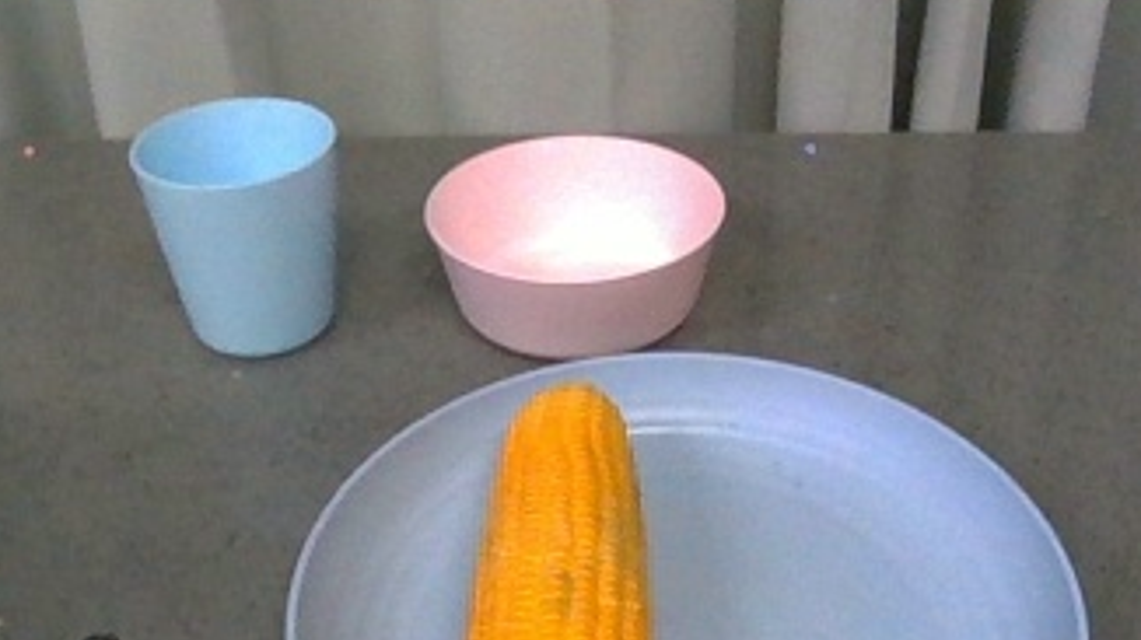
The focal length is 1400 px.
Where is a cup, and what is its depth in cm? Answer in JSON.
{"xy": [246, 201], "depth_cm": 49.4}
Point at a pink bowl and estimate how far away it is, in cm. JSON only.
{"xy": [572, 236], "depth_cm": 59.8}
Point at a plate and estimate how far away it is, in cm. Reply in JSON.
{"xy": [866, 599], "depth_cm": 42.1}
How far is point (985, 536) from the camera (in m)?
0.42
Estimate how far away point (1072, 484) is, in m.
0.47
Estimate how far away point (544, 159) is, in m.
0.59
